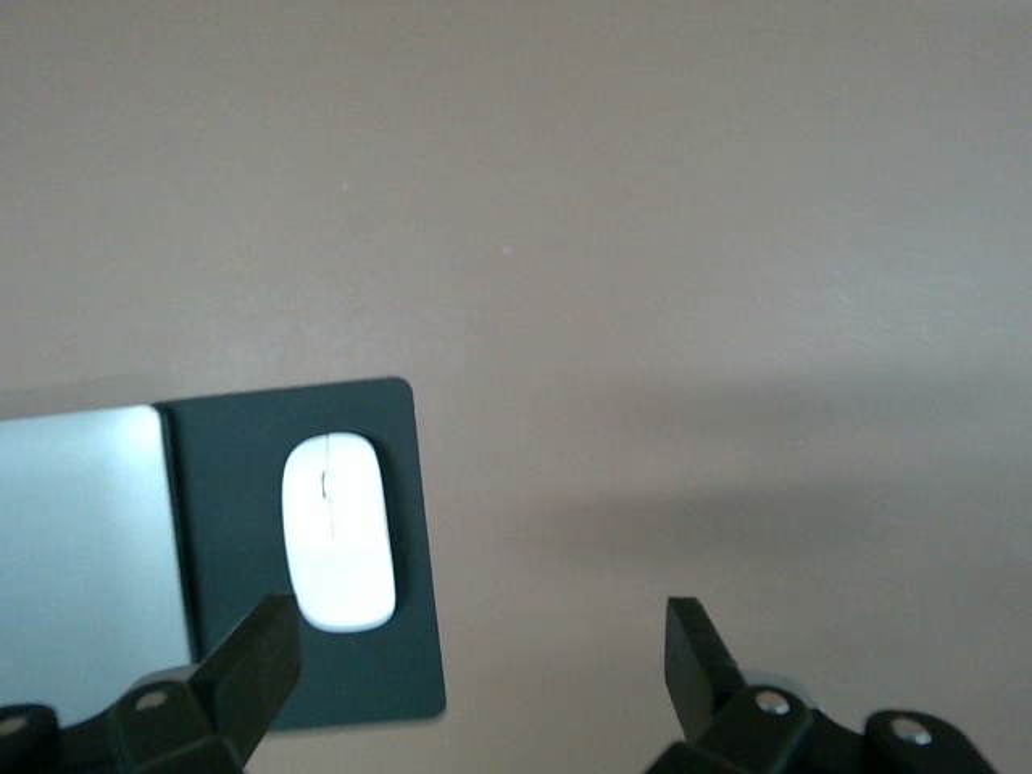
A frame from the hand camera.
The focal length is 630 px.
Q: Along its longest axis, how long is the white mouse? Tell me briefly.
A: I'd put the white mouse at 11.4 centimeters.
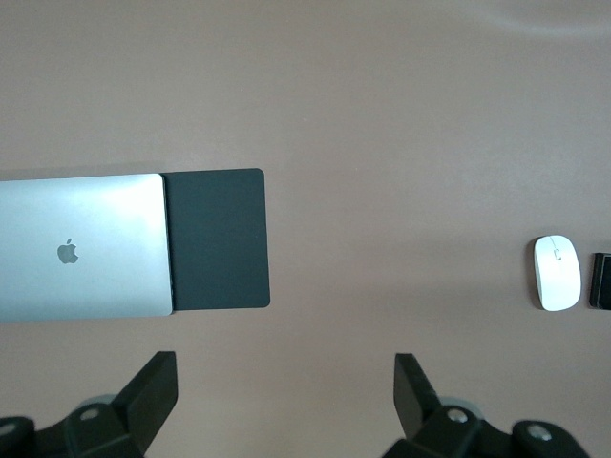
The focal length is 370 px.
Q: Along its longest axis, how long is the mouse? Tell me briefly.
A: I'd put the mouse at 10.9 centimeters.
